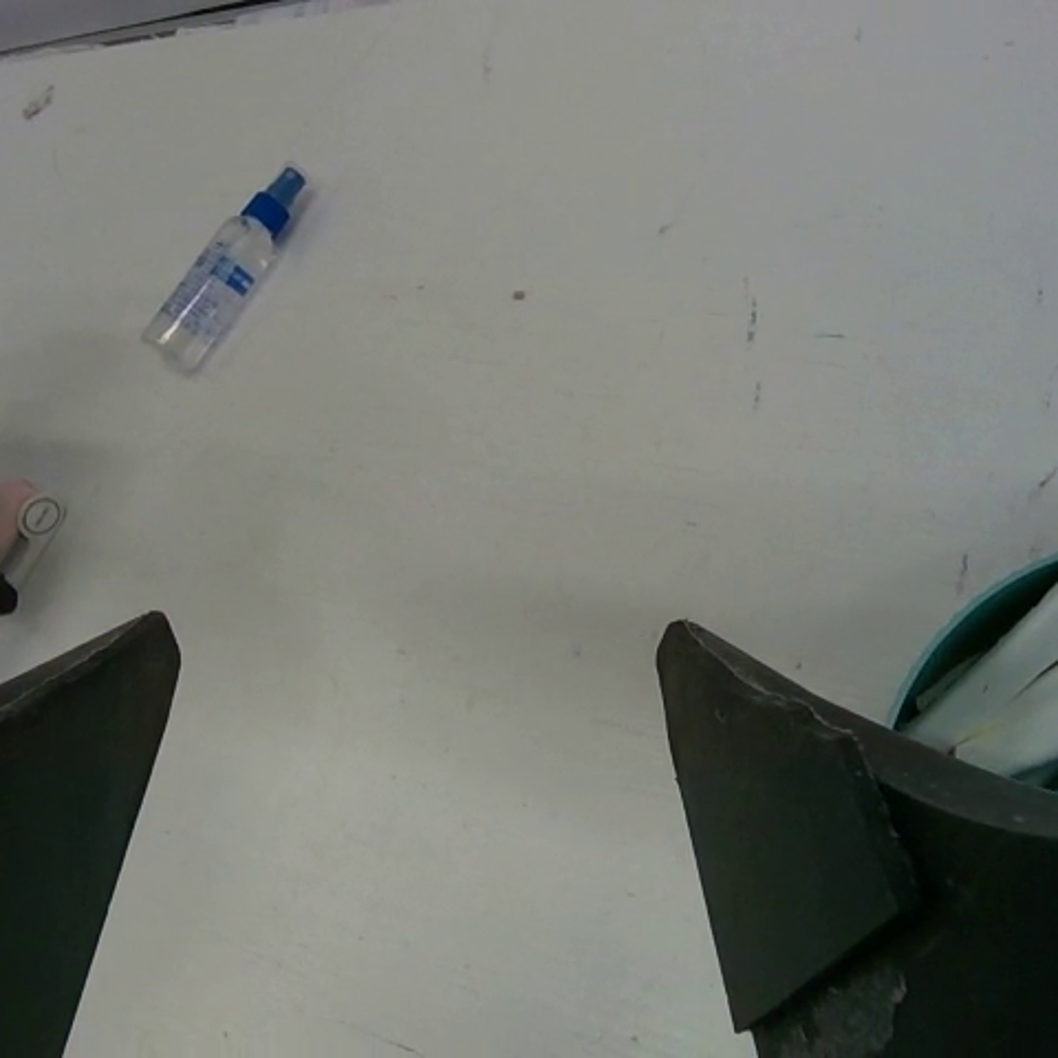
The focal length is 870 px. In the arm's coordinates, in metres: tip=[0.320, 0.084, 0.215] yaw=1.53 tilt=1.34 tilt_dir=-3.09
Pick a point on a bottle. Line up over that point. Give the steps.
Bottle: pixel (214, 292)
Where the gripper would land: (631, 802)
Offset right in the image ≈ -0.201 m
Offset up in the image ≈ 0.276 m
Image right, in the arm's axes = (cos(yaw), sin(yaw)) = (cos(1.53), sin(1.53)) = (0.041, 0.999)
Image up, in the arm's axes = (-sin(yaw), cos(yaw)) = (-0.999, 0.041)
Move = offset right * image right + offset up * image up = -0.201 * (0.041, 0.999) + 0.276 * (-0.999, 0.041) = (-0.284, -0.189) m
Target = tip + move = (0.320, 0.084) + (-0.284, -0.189) = (0.036, -0.105) m
Length of the move = sqrt((-0.284)^2 + (-0.189)^2) = 0.341 m
Lined up to begin with (within 0.02 m)? 0.341 >= 0.02, so no
